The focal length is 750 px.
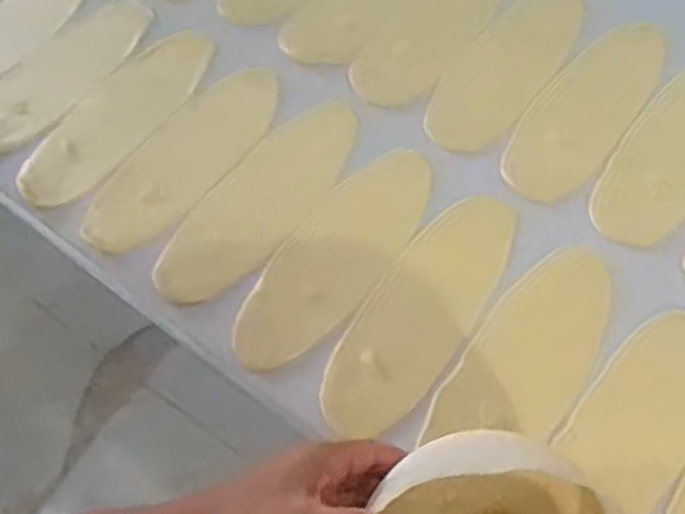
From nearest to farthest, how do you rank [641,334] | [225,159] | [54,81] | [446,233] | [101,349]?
[641,334]
[446,233]
[225,159]
[54,81]
[101,349]

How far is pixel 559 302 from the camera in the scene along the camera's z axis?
2.028 feet

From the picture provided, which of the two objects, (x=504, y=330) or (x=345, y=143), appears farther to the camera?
(x=345, y=143)

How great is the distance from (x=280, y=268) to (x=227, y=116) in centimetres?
17.8

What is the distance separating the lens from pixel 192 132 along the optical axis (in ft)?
2.499

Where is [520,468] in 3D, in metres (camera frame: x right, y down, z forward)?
(0.113, 0.132, 0.475)

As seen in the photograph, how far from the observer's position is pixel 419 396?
2.009ft

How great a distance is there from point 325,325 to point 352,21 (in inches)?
13.07

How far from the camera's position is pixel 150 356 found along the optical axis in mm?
1605

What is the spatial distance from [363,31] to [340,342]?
1.095ft

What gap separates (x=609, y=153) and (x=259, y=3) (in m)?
0.405

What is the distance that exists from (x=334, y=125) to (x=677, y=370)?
1.259ft

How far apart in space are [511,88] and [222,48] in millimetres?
305

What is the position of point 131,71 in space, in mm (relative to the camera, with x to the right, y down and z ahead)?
(-215, -195, 817)

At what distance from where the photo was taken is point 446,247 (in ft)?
2.153

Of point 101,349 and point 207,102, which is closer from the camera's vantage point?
point 207,102

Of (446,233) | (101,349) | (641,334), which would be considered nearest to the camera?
(641,334)

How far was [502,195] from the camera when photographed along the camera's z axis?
66.5 cm

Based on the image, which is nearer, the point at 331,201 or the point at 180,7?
the point at 331,201

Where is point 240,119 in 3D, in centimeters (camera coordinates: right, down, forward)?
(-9.7, -13.6, 75.5)

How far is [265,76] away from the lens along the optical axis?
0.764m

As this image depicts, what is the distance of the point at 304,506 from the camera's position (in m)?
0.430

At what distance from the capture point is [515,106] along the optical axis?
27.48 inches
